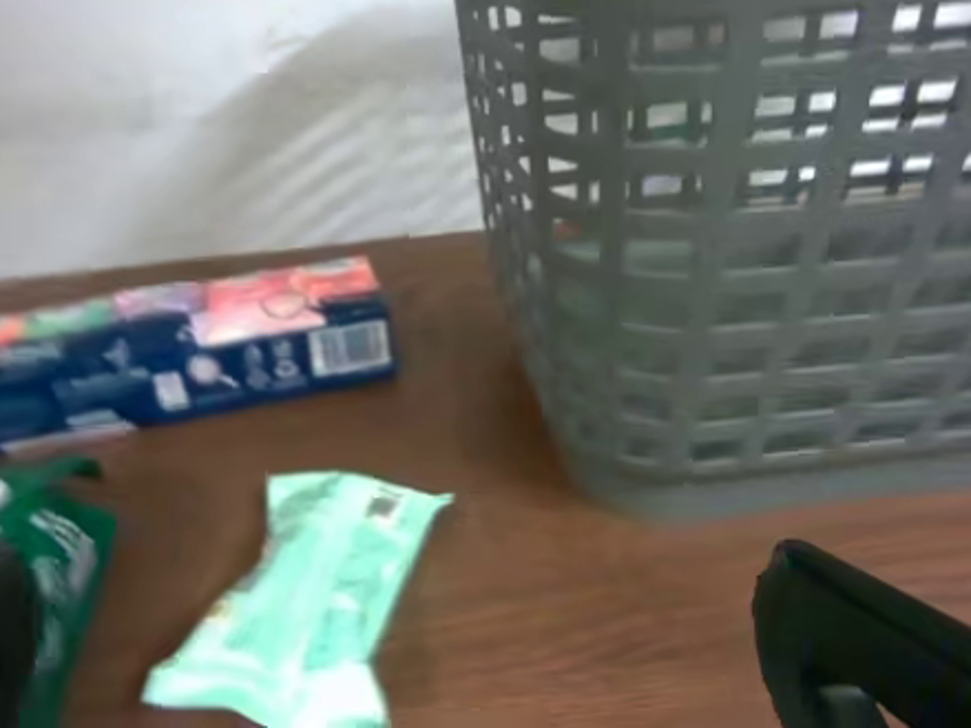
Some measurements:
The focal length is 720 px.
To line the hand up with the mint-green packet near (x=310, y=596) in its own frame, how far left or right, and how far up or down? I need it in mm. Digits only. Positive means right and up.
[-36, -131]

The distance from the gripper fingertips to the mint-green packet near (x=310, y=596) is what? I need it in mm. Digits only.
184

